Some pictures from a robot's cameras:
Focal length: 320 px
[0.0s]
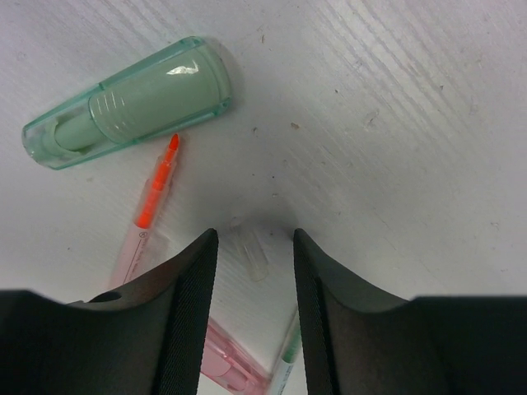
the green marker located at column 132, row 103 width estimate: 2.5 cm
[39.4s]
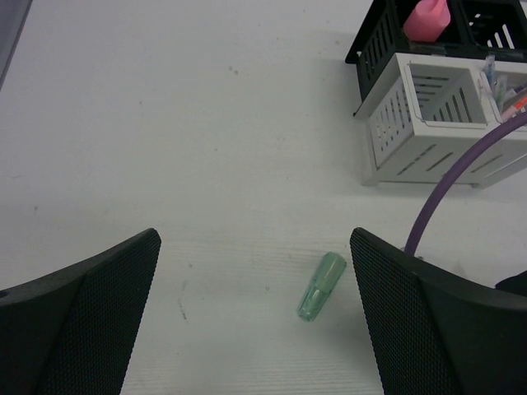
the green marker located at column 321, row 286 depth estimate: 36.9 cm
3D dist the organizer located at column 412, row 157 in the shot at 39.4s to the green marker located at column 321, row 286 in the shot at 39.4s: 17.9 cm
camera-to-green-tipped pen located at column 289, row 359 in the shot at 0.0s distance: 18.8 cm
